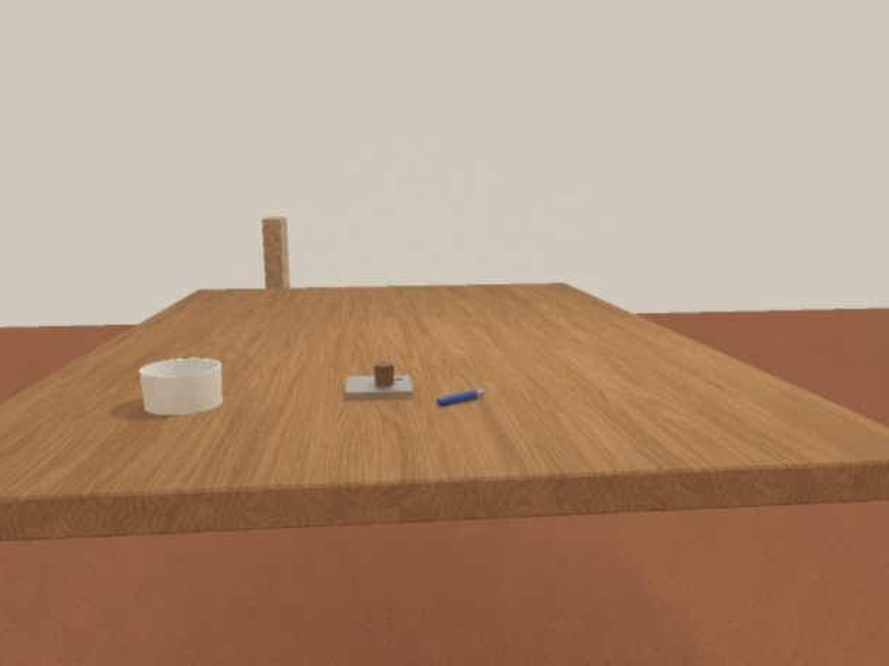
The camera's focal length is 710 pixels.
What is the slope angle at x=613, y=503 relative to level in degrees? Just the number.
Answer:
90
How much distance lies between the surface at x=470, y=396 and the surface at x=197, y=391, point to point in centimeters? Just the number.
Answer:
23.5
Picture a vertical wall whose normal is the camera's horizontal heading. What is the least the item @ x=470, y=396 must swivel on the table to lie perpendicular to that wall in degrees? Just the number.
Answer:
53
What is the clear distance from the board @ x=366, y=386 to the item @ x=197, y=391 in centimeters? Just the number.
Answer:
11.0
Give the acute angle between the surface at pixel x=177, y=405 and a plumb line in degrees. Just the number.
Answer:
2
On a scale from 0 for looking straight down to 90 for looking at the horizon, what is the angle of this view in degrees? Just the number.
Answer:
79
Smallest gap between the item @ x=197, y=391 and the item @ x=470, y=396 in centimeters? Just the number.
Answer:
19.2
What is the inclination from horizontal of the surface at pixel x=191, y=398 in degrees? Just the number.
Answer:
88
